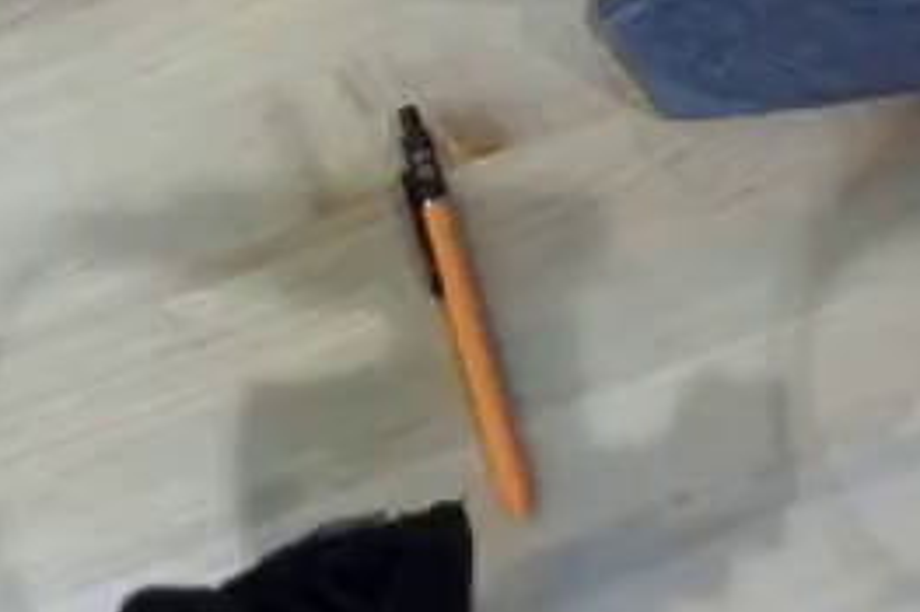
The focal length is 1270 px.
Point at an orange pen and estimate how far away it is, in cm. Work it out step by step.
Position in the image: (453, 278)
Edges: (400, 112), (525, 516)
Apparent span = √((525 - 400)² + (516 - 112)²) = 423 px
True span ≈ 14.5 cm
Distance from the camera = focal length × true span / apparent span = 1270 × 14.5 / 423 = 43.5 cm
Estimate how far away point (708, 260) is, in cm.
45.4
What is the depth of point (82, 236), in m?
0.428
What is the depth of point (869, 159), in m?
0.458
